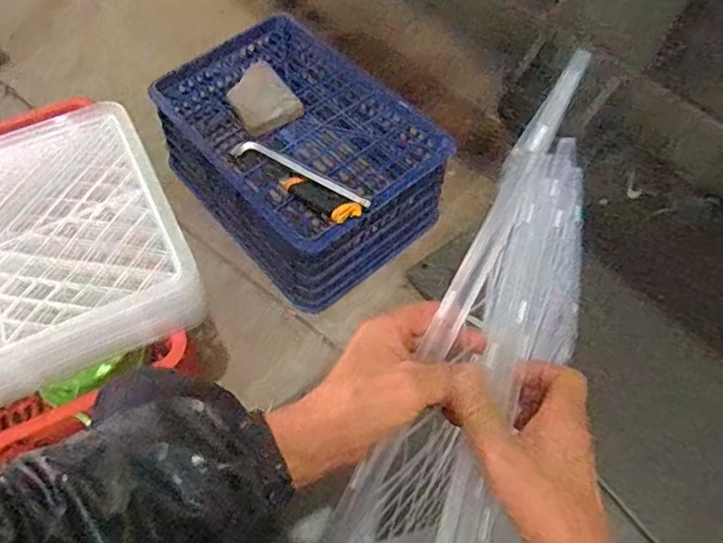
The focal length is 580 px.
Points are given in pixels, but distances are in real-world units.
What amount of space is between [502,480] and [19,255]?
548 mm

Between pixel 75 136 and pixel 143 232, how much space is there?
17.8cm

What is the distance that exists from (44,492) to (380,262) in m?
0.75

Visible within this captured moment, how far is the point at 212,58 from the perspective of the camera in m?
1.01

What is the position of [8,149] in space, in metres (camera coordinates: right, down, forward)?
(-0.450, -0.155, 0.672)

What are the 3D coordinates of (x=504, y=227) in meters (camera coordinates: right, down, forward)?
(0.096, -0.032, 0.417)

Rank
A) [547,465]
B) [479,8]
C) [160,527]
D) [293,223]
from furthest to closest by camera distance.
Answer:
[479,8] > [293,223] > [547,465] > [160,527]

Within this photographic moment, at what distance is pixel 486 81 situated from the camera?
46.99 inches

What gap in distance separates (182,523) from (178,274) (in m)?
0.33

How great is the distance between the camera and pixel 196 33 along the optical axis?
1.38 m

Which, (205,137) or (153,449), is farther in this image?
(205,137)

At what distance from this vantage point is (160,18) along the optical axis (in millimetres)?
1377

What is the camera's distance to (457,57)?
124.4cm

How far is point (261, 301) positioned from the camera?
99.7cm

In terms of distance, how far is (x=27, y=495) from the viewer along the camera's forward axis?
0.30 metres

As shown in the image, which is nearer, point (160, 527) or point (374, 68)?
point (160, 527)

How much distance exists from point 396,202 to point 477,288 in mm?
504

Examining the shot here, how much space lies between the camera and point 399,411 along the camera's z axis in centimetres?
37.9

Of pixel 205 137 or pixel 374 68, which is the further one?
pixel 374 68

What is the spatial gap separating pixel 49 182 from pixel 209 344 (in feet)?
1.31

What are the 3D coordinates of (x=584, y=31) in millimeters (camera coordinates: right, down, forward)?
(394, -432, 1079)

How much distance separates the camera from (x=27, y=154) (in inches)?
26.46

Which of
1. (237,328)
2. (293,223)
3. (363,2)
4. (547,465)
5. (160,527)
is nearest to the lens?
(160,527)
